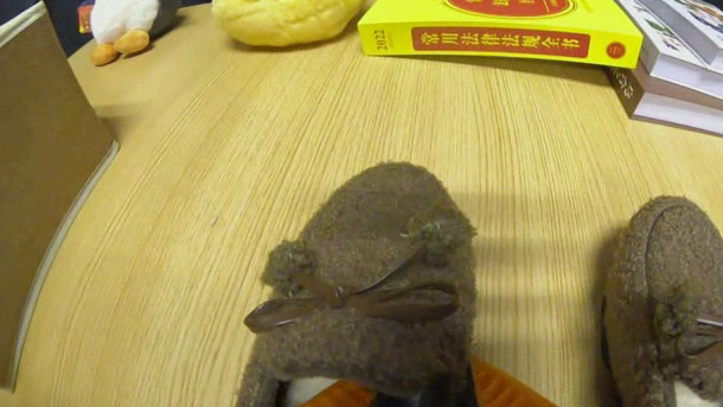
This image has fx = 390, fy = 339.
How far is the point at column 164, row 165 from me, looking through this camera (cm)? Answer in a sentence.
The distance between the lens and the point at column 164, row 165 is 28.2cm.

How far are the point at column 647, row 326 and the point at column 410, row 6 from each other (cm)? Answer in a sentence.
The point at column 410, row 6 lies at a distance from the point at column 647, row 326 of about 37.6cm.

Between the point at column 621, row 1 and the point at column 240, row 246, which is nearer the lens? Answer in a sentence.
In this photo, of the point at column 240, row 246 and the point at column 621, row 1, the one closer to the camera is the point at column 240, row 246.

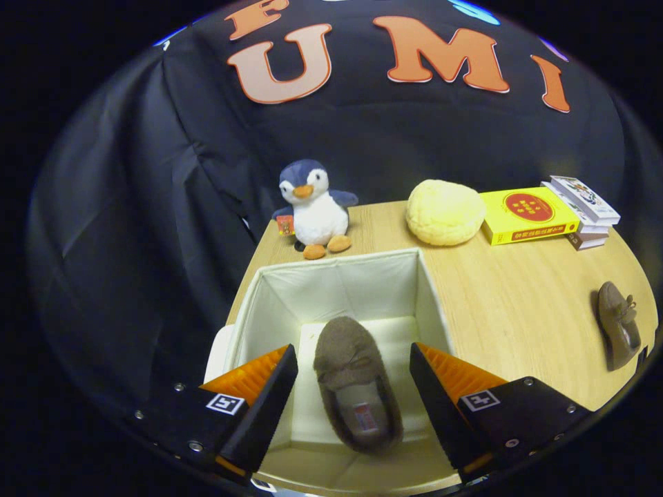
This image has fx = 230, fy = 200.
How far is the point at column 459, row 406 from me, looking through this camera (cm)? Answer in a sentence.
The distance between the lens and the point at column 459, row 406 is 5.9cm.

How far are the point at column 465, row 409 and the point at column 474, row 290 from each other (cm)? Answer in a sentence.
The point at column 474, row 290 lies at a distance from the point at column 465, row 409 of about 34.2cm.

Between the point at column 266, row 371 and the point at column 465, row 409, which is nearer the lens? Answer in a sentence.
In this photo, of the point at column 465, row 409 and the point at column 266, row 371, the one closer to the camera is the point at column 465, row 409.

